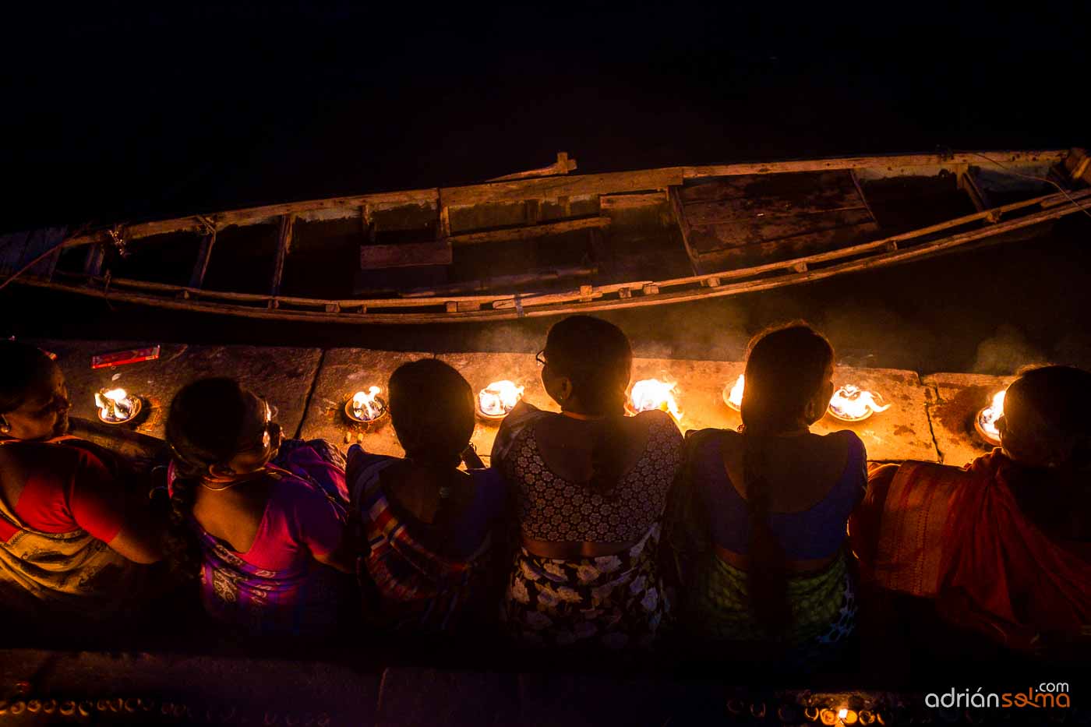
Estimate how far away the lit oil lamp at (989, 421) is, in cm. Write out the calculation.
Opposite edges: (1001, 390), (994, 446)
Actual size ~ 35.8 cm
Apparent size = sqrt((1001 - 994)**2 + (446 - 390)**2) = 56 px
Focal length ~ 640 px
Depth = focal length * actual size / apparent size = 640 * 35.8 / 56 = 409.1 cm
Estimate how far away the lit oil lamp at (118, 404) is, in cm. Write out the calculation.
Opposite edges: (94, 404), (143, 404)
Actual size ~ 33.7 cm
Apparent size = 143 - 94 = 49 px
Depth = focal length * actual size / apparent size = 640 * 33.7 / 49 = 440.2 cm
